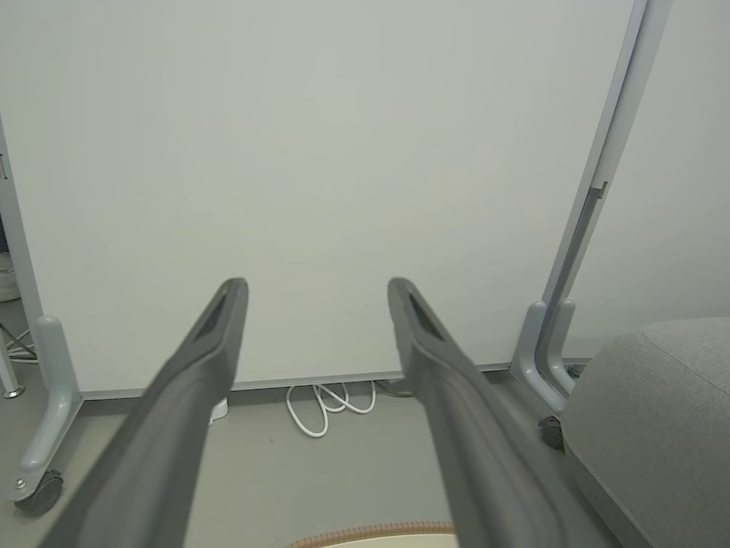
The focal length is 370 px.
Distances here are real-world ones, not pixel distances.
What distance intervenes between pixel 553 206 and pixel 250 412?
72.5 cm

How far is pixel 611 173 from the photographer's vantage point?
741 mm

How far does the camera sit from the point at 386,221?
25.81 inches

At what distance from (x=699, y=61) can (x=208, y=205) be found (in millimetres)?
896

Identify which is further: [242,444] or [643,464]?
[242,444]

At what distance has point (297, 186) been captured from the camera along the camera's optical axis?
1.925 feet

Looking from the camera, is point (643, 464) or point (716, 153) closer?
point (643, 464)

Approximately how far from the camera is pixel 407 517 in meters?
0.612

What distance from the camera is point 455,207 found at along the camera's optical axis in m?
0.681

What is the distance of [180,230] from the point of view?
1.850 ft

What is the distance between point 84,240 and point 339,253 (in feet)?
1.341

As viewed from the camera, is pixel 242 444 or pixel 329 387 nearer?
pixel 242 444

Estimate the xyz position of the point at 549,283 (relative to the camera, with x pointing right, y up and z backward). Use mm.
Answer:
(386, -19, -820)

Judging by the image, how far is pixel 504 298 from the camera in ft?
2.642

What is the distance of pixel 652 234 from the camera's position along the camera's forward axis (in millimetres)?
834

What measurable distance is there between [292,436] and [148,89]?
2.099 ft

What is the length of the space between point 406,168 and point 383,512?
0.563 m

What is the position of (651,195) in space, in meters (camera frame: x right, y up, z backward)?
(0.577, 0.158, -0.787)

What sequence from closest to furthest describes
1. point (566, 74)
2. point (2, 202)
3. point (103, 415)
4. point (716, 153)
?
point (2, 202) < point (566, 74) < point (103, 415) < point (716, 153)

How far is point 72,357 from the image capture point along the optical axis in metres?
0.603

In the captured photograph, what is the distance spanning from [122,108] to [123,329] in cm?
36.4

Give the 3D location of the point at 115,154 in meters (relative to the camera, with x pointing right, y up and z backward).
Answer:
(-0.358, 0.173, -0.494)

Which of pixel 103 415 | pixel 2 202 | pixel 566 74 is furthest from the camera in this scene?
pixel 103 415
